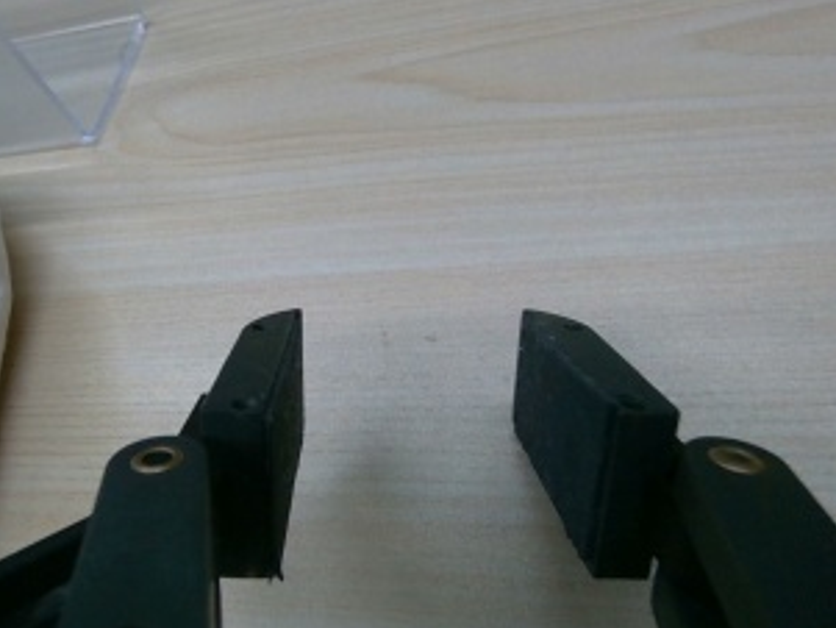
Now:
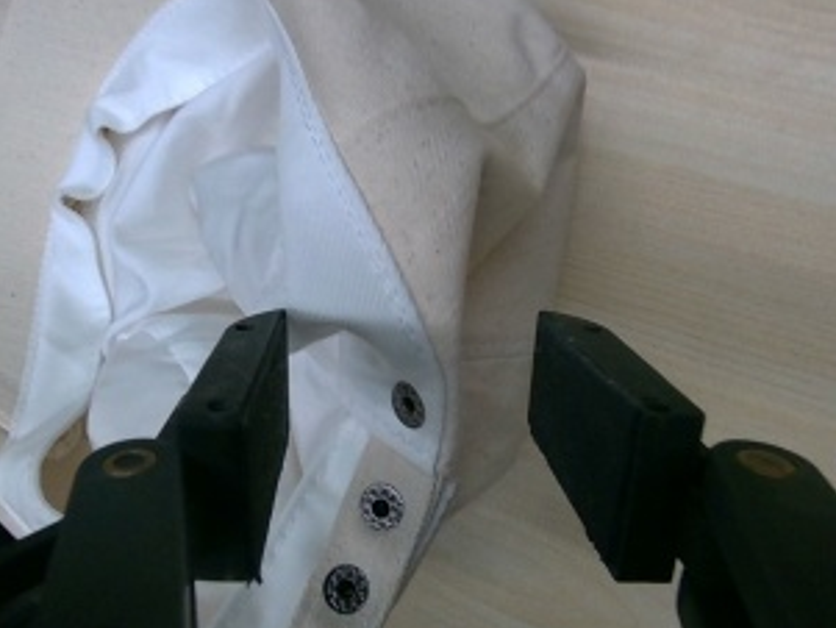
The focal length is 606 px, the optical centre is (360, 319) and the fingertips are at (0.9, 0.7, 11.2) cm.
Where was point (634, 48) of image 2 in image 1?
[90, 206]
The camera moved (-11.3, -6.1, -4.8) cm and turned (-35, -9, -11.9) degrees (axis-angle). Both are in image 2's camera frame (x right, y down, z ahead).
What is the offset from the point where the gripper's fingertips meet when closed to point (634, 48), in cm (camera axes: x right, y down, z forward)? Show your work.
In image 1: (90, 206)
Lens distortion: small
Corrected for the turn = (90, 206) rotated by (35, 9, 11.9) degrees = (198, -344)
Disparity in x = 198 - 634 = -436 px
Pixels from centre = 198 - 360 = -162 px
Depth = (focal length * move right - pixels from centre * move ahead) / disparity = (606 * (-11.3) - (-162) * (-4.8)) / (-436) = (-6847.8 - 777.6) / (-436) = -7625.4 / (-436) = 17.5 cm
Right of the camera = (x - centre x) * depth / focal length = (634 - 360) * 17.5 / 606 = 7.9 cm
Down from the camera = (y - centre y) * depth / focal length = (48 - 319) * 17.5 / 606 = -7.8 cm
From the fingertips = (right, down, depth) - fingertips = (7.9, -7.8, 17.5) - (0.9, 0.7, 11.2) = (7.0, -8.5, 6.3) cm
Between the fingers? no
